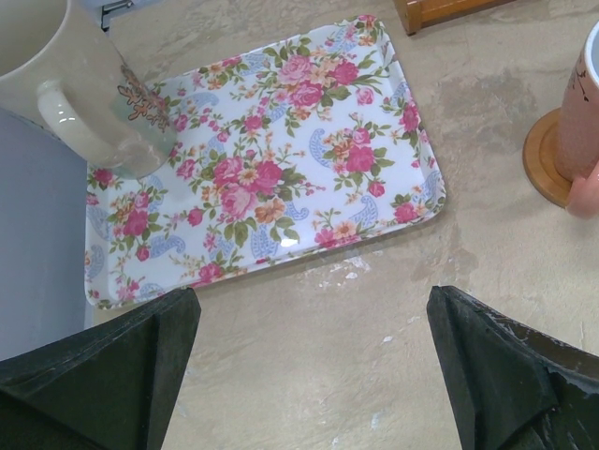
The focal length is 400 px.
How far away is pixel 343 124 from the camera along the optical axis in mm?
344

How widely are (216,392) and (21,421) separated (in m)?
0.243

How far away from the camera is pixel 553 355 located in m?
0.077

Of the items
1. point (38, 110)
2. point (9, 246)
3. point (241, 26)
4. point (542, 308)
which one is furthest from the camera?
point (241, 26)

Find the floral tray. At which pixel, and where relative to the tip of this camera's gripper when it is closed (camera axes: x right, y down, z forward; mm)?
(269, 159), offset (-31, -82, 203)

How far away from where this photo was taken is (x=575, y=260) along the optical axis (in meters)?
0.259

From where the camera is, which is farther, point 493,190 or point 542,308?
point 493,190

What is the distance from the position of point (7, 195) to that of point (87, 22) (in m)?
0.164

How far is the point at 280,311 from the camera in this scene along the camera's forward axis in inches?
11.98

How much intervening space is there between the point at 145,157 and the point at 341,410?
0.847ft

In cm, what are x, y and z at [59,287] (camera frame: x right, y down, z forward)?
(-21.1, 5.5, 37.3)

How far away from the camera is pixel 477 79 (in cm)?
32.9

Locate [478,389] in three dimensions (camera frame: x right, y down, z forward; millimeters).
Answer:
(47, 43, 100)

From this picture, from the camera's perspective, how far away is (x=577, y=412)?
0.058 m

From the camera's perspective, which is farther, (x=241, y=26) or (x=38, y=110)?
(x=241, y=26)

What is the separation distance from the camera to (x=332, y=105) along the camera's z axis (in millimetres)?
354

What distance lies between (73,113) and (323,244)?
0.185 m

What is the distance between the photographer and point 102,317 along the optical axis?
348mm
